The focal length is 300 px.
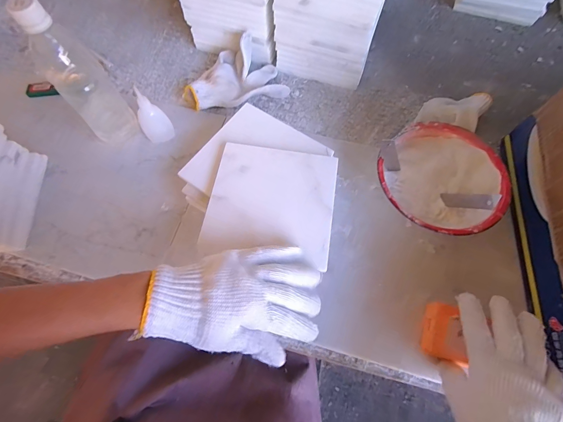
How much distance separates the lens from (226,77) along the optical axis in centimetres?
50.1

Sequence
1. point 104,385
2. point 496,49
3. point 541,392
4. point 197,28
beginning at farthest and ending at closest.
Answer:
point 496,49 > point 197,28 > point 104,385 > point 541,392

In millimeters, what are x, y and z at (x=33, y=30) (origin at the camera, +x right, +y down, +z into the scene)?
(-245, -178, 285)

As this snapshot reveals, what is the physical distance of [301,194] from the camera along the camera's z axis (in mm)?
369

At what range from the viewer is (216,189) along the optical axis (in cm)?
36.7

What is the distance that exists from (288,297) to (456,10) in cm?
69.4

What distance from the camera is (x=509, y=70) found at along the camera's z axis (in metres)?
0.56

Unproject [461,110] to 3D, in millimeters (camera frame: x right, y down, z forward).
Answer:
(257, -144, 433)

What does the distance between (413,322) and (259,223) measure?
228 millimetres

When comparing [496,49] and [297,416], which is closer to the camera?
[297,416]

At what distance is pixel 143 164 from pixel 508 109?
614mm

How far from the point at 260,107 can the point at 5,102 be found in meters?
0.44

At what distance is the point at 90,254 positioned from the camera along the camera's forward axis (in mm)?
392

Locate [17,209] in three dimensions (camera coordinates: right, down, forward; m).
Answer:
(-0.364, -0.003, 0.396)

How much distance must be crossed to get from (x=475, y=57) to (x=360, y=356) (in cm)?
57.4

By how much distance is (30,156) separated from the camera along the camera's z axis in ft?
1.39

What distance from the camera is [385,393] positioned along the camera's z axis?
3.359 feet

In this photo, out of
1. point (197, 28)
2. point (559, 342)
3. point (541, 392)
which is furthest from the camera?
point (197, 28)

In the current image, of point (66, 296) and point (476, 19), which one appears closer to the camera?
point (66, 296)

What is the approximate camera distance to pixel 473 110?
0.43 meters

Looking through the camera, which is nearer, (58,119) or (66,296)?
(66,296)

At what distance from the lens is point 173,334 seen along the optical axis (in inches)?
9.82

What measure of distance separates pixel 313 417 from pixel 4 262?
49.9 cm
